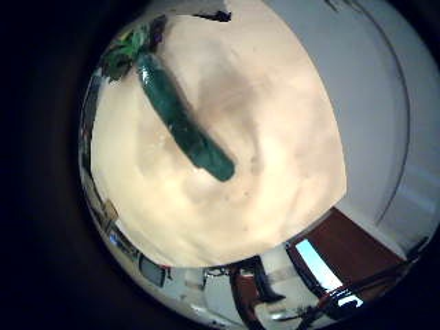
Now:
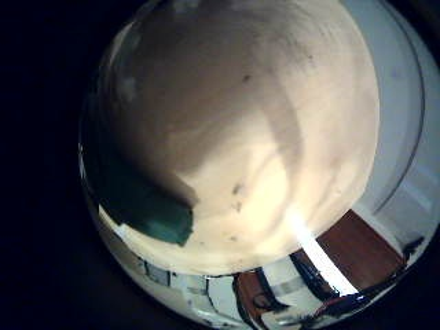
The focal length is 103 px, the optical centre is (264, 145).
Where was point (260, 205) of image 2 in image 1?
[260, 170]
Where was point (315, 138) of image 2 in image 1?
[283, 143]
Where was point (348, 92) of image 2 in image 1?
[301, 122]
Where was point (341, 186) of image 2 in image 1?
[310, 174]
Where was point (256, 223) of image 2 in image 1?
[258, 183]
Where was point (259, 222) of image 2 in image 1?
[259, 182]
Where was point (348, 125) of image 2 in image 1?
[303, 137]
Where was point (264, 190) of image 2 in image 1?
[262, 162]
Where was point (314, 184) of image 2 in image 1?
[286, 165]
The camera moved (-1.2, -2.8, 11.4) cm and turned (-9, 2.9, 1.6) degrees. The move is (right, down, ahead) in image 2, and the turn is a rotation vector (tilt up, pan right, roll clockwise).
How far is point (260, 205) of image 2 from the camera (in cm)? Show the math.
Same point in image 1: (260, 170)
Lens distortion: too large to triangulate
Estimated depth ~ 7.1 cm
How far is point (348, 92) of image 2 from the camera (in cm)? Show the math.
Same point in image 1: (301, 122)
Lens distortion: too large to triangulate
Estimated depth ~ 6.6 cm
